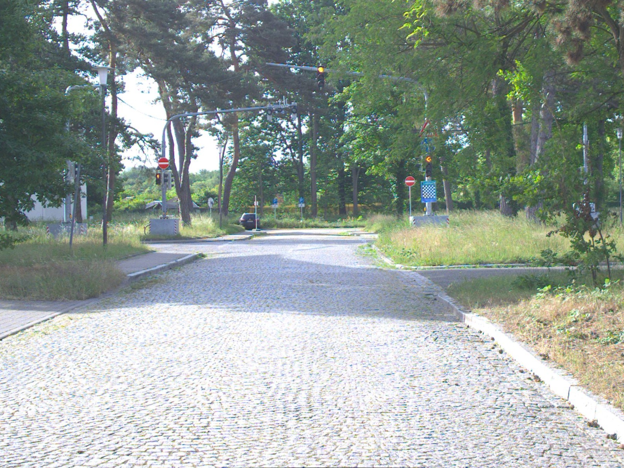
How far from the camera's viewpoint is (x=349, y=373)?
40.7 ft

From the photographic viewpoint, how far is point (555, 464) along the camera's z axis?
8.29 metres

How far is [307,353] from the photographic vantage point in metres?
14.3

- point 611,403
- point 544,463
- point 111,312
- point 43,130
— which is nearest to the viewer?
point 544,463

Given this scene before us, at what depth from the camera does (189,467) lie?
26.1 ft

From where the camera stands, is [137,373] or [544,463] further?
[137,373]

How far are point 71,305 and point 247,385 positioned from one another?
1233 cm

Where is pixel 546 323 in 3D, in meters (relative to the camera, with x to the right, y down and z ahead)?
(2.66, 1.00, 15.11)

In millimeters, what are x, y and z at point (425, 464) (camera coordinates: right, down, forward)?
(680, 1376, 8015)

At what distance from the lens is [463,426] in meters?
9.40

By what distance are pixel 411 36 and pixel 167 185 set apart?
48610mm

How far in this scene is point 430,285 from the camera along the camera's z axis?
90.9 ft

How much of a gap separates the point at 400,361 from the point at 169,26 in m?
62.1

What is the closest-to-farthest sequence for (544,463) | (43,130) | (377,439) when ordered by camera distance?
(544,463), (377,439), (43,130)

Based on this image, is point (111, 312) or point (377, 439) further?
point (111, 312)

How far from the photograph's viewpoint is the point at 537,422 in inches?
388

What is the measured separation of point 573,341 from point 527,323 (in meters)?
2.19

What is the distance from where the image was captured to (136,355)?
564 inches

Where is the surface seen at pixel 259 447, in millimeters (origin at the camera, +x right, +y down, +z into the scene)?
(-333, 1361, 8578)

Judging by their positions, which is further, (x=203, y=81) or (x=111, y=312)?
(x=203, y=81)

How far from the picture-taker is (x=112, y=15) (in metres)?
75.6

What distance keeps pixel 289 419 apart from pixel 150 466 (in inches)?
72.1

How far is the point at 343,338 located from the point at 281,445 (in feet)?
23.9
